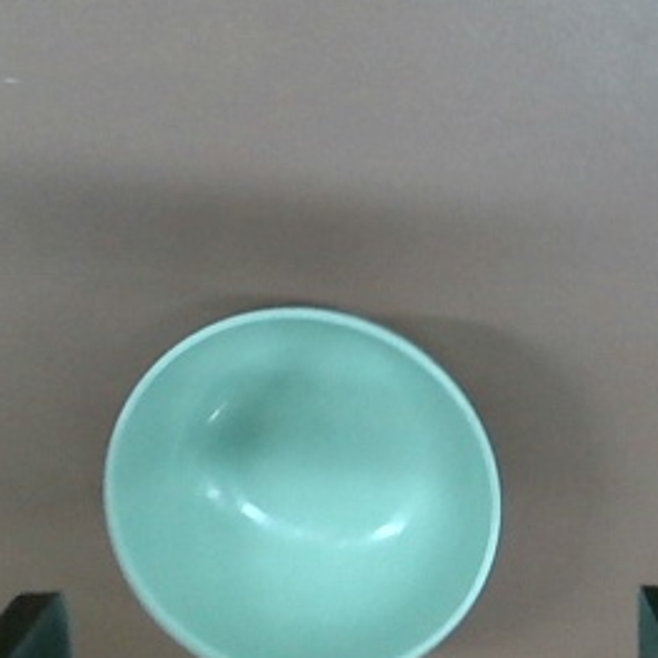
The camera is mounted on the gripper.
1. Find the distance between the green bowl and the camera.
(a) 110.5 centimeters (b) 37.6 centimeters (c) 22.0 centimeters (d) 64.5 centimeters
b
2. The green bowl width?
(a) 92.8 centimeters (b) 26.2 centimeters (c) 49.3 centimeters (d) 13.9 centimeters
d
